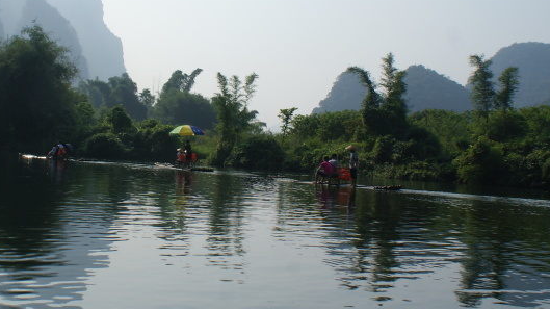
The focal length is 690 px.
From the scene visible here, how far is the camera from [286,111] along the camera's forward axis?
5831 centimetres

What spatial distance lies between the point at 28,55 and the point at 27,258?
54381mm

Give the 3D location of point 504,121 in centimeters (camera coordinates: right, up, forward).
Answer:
(1536, 233, 4951)

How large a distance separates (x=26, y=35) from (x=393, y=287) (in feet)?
207

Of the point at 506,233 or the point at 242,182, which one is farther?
the point at 242,182

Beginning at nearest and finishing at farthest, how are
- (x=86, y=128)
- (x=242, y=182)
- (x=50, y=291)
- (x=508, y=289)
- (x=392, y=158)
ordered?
(x=50, y=291) → (x=508, y=289) → (x=242, y=182) → (x=392, y=158) → (x=86, y=128)

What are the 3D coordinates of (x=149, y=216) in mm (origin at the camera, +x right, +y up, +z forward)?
(-3223, -1604, 17534)

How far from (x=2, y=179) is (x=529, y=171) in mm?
30694

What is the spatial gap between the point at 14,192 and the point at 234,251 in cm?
1115

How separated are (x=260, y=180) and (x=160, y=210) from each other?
17.8m

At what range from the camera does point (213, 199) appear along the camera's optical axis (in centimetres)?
2367

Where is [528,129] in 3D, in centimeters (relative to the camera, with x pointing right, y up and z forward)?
(1678, 175, 4924)

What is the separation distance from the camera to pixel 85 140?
5934cm

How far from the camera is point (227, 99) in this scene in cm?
5421

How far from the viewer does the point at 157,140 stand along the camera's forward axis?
57018 mm

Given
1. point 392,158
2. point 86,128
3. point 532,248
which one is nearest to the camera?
point 532,248

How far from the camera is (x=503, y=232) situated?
60.8 feet

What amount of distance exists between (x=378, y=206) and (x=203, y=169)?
68.7ft

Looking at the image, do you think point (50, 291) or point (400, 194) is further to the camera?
point (400, 194)

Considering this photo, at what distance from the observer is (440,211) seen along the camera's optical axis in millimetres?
23457

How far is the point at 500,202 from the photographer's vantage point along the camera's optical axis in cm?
2926

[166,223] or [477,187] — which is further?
[477,187]

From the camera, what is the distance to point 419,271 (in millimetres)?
12126
